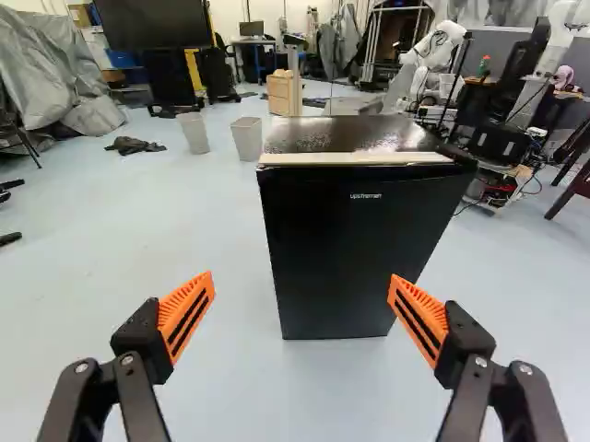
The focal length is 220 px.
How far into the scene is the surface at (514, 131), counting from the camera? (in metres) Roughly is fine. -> 1.32
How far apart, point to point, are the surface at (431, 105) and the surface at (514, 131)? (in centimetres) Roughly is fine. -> 116
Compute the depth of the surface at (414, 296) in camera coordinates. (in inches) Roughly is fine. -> 6
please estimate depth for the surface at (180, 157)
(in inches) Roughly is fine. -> 96
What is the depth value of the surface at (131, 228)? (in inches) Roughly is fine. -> 59
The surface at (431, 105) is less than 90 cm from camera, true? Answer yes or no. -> No
